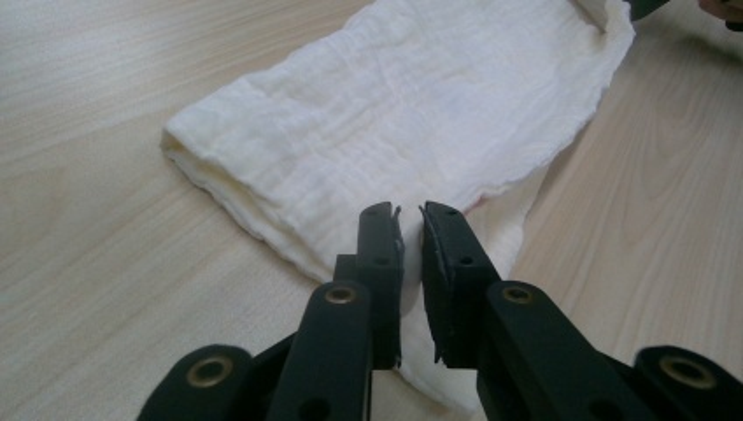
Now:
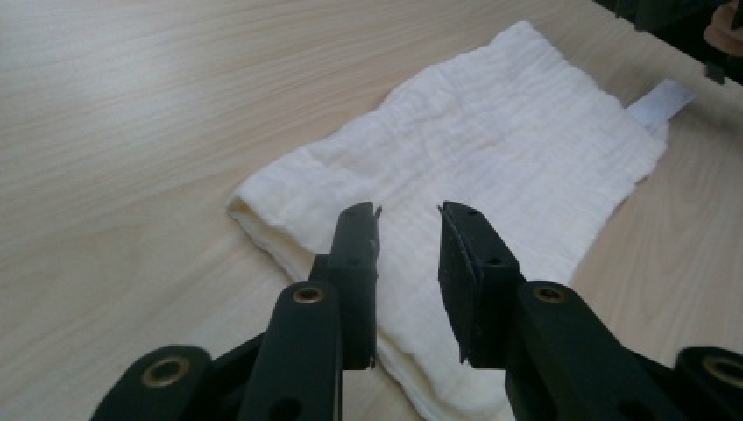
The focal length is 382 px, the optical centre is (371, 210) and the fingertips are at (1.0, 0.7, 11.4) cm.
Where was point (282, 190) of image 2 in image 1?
[215, 120]
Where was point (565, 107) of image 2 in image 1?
[542, 36]
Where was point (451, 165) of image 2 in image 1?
[412, 94]
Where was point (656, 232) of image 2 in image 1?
[640, 158]
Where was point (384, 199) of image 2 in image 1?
[334, 129]
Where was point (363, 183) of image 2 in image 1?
[311, 113]
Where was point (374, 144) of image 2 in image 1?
[322, 71]
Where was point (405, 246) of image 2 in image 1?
[357, 177]
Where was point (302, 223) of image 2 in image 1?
[235, 154]
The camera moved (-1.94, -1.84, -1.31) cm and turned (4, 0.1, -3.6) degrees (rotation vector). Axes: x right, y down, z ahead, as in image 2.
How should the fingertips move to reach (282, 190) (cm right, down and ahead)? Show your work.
In image 1: (215, 120)
Lens distortion: small
Without the rotation = (215, 120) rotated by (-4, -0.1, 3.6) degrees = (222, 138)
Disparity in x = 222 − 282 = -60 px
Pixels from centre = 222 − 371 = -149 px
Depth = (focal length × move right − pixels from centre × move ahead) ÷ disparity = (382 × (-1.94) − (-149) × (-1.31)) ÷ (-60) = (-741.08 − 195.19) ÷ (-60) = -936.27 ÷ (-60) = 15.6 cm
Right of the camera = (x − centre x) × depth ÷ focal length = (282 − 371) × 15.6 ÷ 382 = -3.6 cm
Down from the camera = (y − centre y) × depth ÷ focal length = (190 − 210) × 15.6 ÷ 382 = -0.8 cm
Offset = (right, down, depth) − fingertips = (-3.6, -0.8, 15.6) − (1.0, 0.7, 11.4) = (-4.6, -1.5, 4.2) cm
Is that point where the fingertips would close? no
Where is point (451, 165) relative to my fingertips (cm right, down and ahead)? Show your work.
In image 1: (412, 94)
Lens distortion: small
Without the rotation = (412, 94) rotated by (-4, -0.1, 3.6) degrees = (417, 125)
Disparity in y = 125 − 165 = -40 px
Pixels from centre = 125 − 210 = -85 px
Depth = (focal length × move down − pixels from centre × move ahead) ÷ disparity = (382 × (-1.84) − (-85) × (-1.31)) ÷ (-40) = (-702.88 − 111.35) ÷ (-40) = -814.23 ÷ (-40) = 20.4 cm
Right of the camera = (x − centre x) × depth ÷ focal length = (451 − 371) × 20.4 ÷ 382 = 4.3 cm
Down from the camera = (y − centre y) × depth ÷ focal length = (165 − 210) × 20.4 ÷ 382 = -2.4 cm
Offset = (right, down, depth) − fingertips = (4.3, -2.4, 20.4) − (1.0, 0.7, 11.4) = (3.3, -3.1, 9.0) cm
Is that point where the fingertips would close? no
